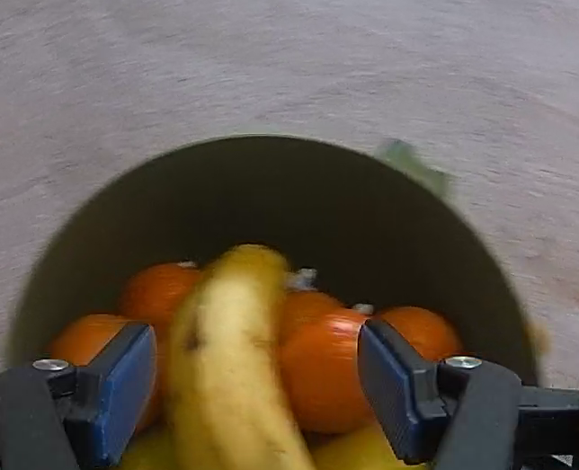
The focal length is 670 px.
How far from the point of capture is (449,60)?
1.385ft

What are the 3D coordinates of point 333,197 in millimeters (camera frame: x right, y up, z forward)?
(18, 15, 275)

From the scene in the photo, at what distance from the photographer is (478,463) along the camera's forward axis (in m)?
0.077

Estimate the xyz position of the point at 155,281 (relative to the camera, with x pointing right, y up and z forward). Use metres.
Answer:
(-0.053, -0.019, 0.262)

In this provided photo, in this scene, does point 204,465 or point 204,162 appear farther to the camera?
point 204,162

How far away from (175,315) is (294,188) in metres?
0.074

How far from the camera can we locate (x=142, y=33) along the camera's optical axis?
372mm

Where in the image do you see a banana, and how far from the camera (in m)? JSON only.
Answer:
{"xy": [234, 367], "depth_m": 0.209}

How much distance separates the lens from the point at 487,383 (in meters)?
0.100

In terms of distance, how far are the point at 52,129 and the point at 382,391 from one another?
258 mm

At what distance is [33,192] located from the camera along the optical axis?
0.306 meters

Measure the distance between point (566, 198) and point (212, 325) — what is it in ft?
0.857

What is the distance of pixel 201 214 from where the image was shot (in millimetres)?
271

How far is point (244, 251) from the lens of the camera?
0.264 meters

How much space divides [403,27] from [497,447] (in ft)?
1.273

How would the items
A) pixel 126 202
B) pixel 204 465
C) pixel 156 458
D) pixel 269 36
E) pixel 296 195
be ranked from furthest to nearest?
1. pixel 269 36
2. pixel 296 195
3. pixel 126 202
4. pixel 156 458
5. pixel 204 465

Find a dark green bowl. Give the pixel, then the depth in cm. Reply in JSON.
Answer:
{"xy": [368, 206], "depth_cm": 27.6}

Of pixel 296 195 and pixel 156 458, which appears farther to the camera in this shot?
pixel 296 195

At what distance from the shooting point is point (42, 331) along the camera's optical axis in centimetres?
22.0
